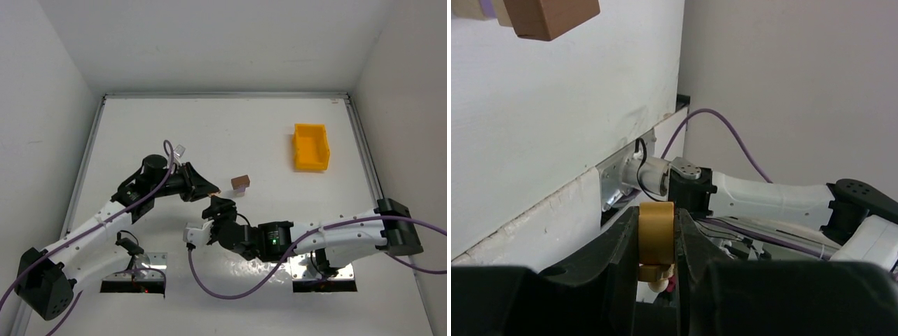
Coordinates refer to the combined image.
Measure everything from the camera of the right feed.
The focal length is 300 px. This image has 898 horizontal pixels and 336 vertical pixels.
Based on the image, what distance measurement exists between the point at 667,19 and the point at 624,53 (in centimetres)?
16.0

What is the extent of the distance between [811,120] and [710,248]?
0.649 metres

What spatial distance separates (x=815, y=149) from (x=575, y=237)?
0.542m

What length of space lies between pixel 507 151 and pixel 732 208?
12.71 inches

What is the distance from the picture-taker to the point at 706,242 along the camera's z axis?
0.095 metres

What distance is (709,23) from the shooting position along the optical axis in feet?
2.145

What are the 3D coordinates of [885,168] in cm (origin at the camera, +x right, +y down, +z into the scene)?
(44.5, 0.0, 64.2)

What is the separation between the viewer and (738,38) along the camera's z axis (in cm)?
64.6

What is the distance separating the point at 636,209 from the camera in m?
0.136

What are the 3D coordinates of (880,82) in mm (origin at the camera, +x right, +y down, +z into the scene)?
(391, -161, 583)

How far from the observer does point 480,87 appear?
249mm

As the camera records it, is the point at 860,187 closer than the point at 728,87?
Yes

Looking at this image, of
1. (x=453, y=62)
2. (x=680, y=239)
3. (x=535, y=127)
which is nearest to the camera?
(x=680, y=239)

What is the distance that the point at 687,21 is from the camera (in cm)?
66.5

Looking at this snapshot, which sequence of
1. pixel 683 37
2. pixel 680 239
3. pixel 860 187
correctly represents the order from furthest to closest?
pixel 683 37
pixel 860 187
pixel 680 239

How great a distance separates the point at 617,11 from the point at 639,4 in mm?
62

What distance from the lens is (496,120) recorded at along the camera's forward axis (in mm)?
270

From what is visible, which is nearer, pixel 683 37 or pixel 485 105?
pixel 485 105

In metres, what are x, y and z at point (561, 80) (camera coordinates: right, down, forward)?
(-0.126, -0.097, 0.337)

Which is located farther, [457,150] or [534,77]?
[534,77]

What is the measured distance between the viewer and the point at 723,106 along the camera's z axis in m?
0.723

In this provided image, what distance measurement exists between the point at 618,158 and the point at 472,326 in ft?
1.539

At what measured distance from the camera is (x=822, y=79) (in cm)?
61.9
